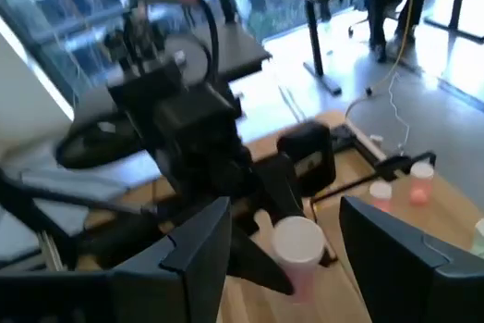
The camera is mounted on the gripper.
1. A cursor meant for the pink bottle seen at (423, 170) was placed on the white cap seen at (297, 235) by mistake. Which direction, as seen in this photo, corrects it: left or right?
Right
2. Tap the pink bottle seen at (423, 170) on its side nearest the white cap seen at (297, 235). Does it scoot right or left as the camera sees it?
Right
